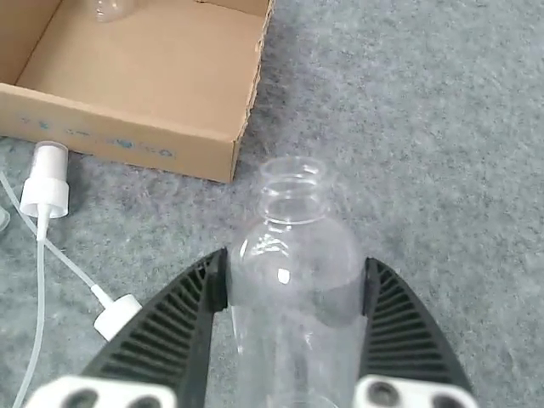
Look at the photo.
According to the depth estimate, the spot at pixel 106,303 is 206 millimetres from the camera.
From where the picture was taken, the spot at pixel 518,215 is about 257 millimetres away.
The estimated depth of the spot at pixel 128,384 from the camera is 75 millimetres.
